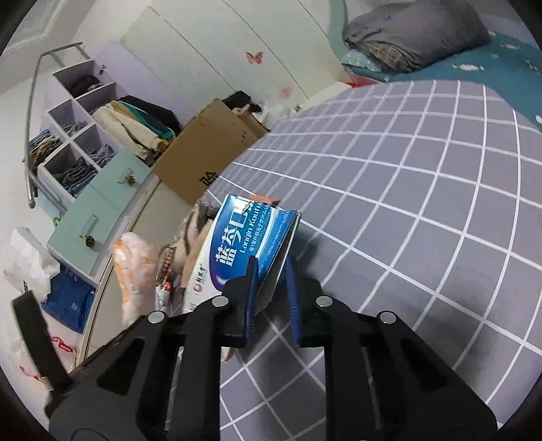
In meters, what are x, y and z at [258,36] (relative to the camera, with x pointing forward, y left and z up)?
(1.079, 0.097, 1.193)

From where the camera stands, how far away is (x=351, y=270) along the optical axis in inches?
4.87

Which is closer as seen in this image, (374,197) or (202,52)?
(374,197)

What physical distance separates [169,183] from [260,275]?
3.502ft

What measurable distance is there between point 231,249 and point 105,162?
1216 millimetres

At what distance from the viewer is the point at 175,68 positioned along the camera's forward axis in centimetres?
117.4

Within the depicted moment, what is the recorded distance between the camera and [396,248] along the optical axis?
111mm

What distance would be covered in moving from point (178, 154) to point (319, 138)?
853 mm

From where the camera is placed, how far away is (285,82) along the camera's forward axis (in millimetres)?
1320

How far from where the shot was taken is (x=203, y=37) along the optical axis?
3.437 ft

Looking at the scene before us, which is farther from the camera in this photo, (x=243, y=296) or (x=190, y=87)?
(x=190, y=87)

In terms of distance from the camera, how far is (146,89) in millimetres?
1184

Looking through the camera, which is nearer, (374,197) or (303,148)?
(374,197)

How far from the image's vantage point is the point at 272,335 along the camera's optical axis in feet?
0.421

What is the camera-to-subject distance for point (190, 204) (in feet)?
3.703

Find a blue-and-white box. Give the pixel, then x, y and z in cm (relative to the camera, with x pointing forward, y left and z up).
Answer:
(241, 244), at (13.4, 2.0, -2.3)

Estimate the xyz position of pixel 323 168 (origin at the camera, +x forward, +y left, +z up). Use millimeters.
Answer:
(209, -53, 42)

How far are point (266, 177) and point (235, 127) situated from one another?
847 mm
